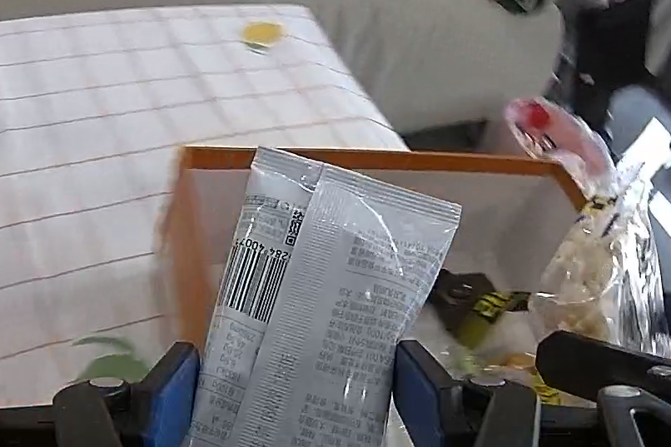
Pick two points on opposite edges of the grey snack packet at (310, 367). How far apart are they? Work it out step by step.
Real span ≈ 4.6 cm
Edge pixels: (206, 335), (389, 391)
Apparent span = sqrt((389 - 206)^2 + (391 - 335)^2) = 191 px
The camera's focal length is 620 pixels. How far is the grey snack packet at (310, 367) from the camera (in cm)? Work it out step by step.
Depth = focal length * real span / apparent span = 620 * 4.6 / 191 = 14.9 cm
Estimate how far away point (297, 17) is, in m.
0.71
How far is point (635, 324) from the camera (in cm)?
18.0
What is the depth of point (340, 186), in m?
0.16
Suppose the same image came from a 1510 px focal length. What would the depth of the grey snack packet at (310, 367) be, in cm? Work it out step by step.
Depth = focal length * real span / apparent span = 1510 * 4.6 / 191 = 36.4 cm
